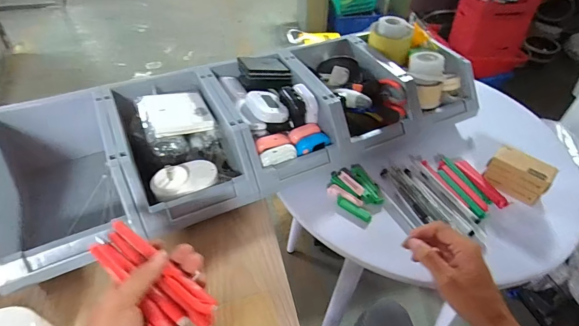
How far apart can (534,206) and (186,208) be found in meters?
0.535

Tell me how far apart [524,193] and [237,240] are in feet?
1.503

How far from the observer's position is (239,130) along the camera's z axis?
479mm

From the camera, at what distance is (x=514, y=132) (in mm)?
718

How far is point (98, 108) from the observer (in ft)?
1.636

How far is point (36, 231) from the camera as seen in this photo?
485 mm

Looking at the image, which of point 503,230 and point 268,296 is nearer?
point 268,296

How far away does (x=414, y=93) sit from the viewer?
23.09 inches

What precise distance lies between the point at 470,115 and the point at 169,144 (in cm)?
55.1

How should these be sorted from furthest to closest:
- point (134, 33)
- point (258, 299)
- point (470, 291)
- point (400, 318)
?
point (134, 33) → point (400, 318) → point (258, 299) → point (470, 291)

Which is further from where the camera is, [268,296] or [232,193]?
[232,193]

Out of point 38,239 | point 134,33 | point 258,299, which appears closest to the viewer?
point 258,299

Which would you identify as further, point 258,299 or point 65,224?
point 65,224

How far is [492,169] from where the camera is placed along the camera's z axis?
1.802 feet

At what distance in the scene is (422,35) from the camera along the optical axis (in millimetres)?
684

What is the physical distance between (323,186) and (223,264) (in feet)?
0.663

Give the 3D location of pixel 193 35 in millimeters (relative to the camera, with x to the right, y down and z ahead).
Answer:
(-665, -888, 2398)

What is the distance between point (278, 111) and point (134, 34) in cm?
227.4

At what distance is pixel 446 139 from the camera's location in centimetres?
63.1

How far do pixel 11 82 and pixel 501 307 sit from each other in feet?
7.585

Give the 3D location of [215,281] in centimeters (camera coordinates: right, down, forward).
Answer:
(-9.4, 15.2, 44.0)

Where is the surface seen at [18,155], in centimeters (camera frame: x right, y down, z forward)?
(-39.8, -1.0, 52.0)

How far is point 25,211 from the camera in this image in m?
0.508
